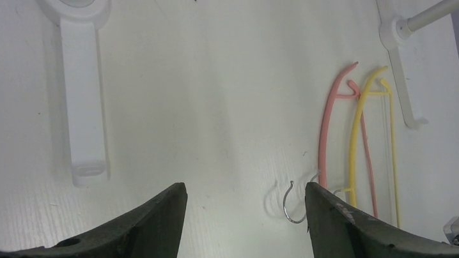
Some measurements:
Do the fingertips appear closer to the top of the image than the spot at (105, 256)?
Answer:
Yes
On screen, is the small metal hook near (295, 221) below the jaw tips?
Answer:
Yes
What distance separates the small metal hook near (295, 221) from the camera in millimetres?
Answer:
377 millimetres
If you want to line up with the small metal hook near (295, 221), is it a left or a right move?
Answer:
Right
